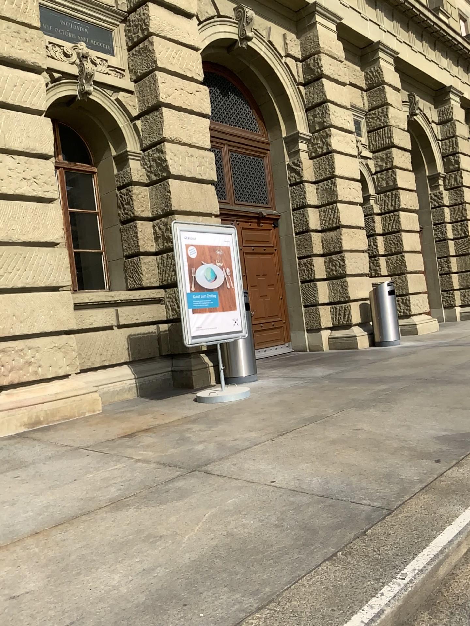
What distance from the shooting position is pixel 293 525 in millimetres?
2338

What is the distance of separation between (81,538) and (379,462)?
171 centimetres

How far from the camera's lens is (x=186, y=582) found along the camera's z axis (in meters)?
1.97

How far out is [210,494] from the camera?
284cm

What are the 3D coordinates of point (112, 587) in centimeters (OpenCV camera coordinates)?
(-46, 107, 199)

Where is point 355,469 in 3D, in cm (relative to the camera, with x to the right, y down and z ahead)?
(70, 94, 302)

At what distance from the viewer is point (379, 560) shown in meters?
1.97

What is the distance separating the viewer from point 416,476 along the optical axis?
279 cm

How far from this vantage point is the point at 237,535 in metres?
2.31

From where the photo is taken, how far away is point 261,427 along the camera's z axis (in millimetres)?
4172

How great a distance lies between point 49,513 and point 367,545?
1.70 meters

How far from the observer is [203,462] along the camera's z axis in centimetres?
341

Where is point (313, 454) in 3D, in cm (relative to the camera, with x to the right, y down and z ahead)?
(51, 96, 336)

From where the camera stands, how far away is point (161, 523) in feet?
8.28
